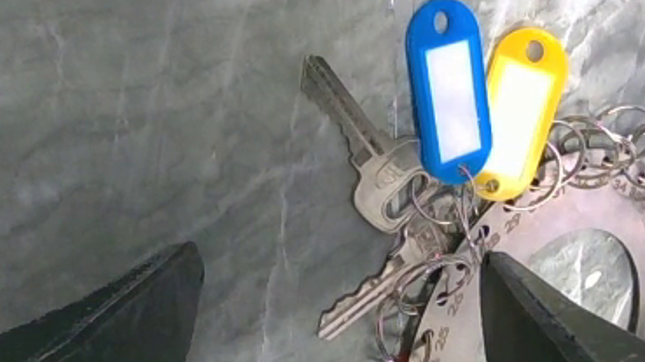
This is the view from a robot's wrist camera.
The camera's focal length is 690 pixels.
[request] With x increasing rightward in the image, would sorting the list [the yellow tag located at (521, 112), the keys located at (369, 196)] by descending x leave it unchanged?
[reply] yes
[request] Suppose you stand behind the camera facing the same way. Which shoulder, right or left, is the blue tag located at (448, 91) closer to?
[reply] right
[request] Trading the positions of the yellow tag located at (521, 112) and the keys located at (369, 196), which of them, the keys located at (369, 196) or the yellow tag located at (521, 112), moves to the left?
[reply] the yellow tag
